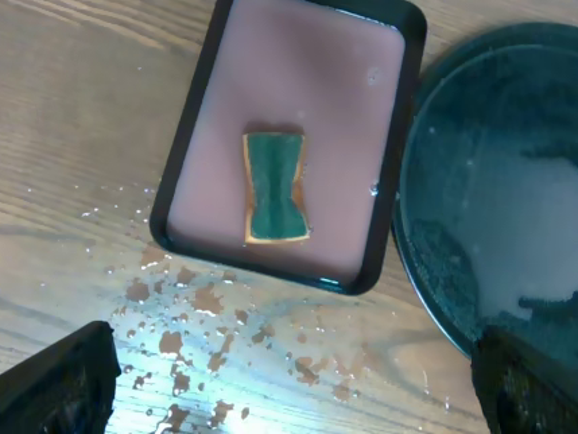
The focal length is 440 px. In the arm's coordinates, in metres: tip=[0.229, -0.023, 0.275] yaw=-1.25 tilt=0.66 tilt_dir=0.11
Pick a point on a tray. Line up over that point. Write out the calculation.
Tray: pixel (319, 77)
Spot straight below the gripper: (238, 294)
Gap right in the image ~ 0.068 m
Gap up in the image ~ 0.198 m
Image right, in the arm's axes = (cos(yaw), sin(yaw)) = (cos(-1.25), sin(-1.25)) = (0.315, -0.949)
Image up, in the arm's axes = (-sin(yaw), cos(yaw)) = (0.949, 0.315)
Move = gap right * image right + gap up * image up = 0.068 * (0.315, -0.949) + 0.198 * (0.949, 0.315) = (0.209, -0.002) m
New position = tip + move = (0.229, -0.023) + (0.209, -0.002) = (0.438, -0.025) m
Length of the move = sqrt(0.209**2 + (-0.002)**2) = 0.209 m
Lined up already (within 0.02 m)? 0.209 >= 0.02, so no
